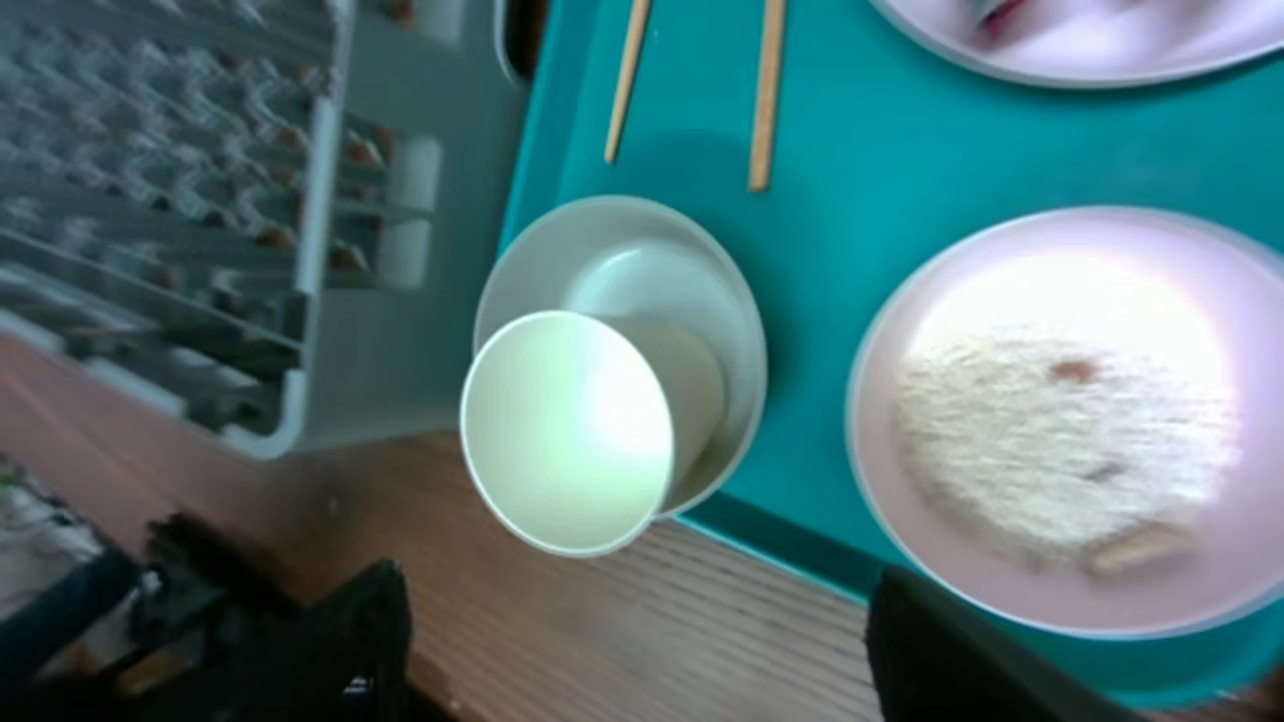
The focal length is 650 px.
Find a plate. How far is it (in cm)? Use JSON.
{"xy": [1170, 600], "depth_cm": 18.0}
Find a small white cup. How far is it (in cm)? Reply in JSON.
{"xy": [594, 394], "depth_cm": 21.9}
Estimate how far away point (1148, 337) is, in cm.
19.3
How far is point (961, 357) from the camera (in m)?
0.218
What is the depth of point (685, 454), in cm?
19.8
